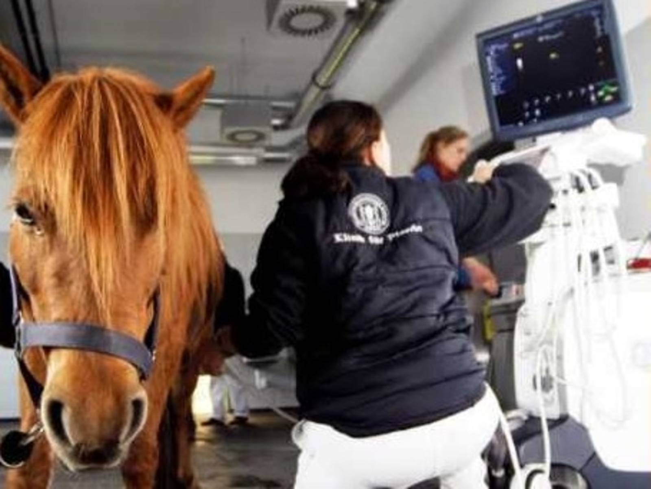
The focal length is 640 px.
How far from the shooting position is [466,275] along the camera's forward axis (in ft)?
8.38

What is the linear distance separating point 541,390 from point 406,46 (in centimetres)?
365

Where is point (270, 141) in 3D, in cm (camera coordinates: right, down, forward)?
(-58, -109, 677)

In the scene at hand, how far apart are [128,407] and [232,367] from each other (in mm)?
1584

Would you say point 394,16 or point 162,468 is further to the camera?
point 394,16

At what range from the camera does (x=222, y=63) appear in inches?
225

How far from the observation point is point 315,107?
572 centimetres

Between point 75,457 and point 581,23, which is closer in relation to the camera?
point 75,457

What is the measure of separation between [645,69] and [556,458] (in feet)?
5.01

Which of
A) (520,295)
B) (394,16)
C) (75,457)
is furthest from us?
(394,16)

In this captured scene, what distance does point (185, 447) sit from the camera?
204 centimetres

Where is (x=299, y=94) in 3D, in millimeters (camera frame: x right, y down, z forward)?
(-261, -1512, 6441)

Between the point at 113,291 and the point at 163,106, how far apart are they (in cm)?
39

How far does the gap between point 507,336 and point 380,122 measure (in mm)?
1767

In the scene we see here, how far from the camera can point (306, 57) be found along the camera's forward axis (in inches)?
224

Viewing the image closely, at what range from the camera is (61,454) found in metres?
0.80

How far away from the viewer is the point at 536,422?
1863mm

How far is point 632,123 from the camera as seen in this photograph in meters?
2.47

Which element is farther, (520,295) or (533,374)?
(520,295)

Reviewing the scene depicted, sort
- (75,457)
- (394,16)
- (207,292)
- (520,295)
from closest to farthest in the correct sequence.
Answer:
1. (75,457)
2. (207,292)
3. (520,295)
4. (394,16)

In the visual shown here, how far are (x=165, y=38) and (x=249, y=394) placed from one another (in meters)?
3.33

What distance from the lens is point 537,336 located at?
6.07ft

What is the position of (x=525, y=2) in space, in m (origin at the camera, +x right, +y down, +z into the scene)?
(1.02, -1.23, 3.25)
